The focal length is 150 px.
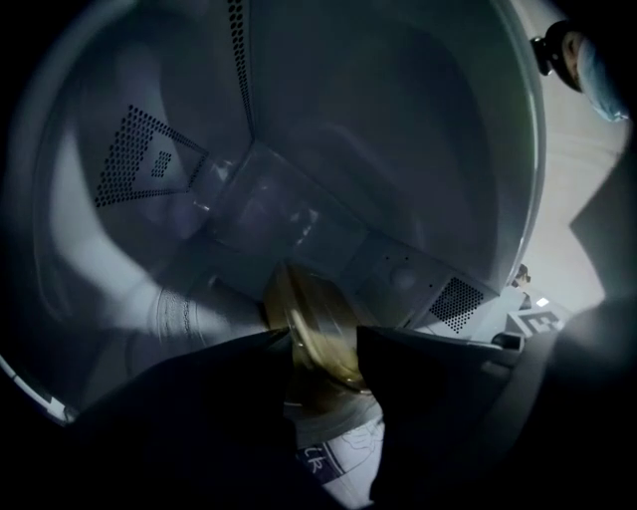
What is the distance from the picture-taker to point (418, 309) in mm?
179

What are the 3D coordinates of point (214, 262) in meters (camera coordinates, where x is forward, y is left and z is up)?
(0.175, 0.141, -0.010)

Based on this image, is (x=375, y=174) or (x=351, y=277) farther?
(x=351, y=277)

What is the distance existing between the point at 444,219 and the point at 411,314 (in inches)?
5.17

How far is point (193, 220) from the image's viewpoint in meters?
0.169

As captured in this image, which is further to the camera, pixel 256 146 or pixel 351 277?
pixel 351 277

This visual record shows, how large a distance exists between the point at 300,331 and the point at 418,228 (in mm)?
185

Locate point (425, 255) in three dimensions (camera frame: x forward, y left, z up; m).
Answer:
(0.202, -0.159, -0.001)

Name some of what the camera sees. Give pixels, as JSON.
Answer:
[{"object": "container", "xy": [308, 310]}]

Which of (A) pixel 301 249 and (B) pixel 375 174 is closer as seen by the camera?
(B) pixel 375 174

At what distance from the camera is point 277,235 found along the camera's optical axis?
0.269 m

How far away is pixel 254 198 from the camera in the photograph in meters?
0.232

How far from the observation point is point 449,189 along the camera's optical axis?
0.097 m

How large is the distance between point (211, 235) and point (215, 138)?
15.2 centimetres

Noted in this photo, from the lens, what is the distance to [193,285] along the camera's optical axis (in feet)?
0.399

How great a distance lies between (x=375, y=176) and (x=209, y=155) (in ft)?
0.648

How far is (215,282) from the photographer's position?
0.484 ft

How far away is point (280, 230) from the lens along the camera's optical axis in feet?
0.879
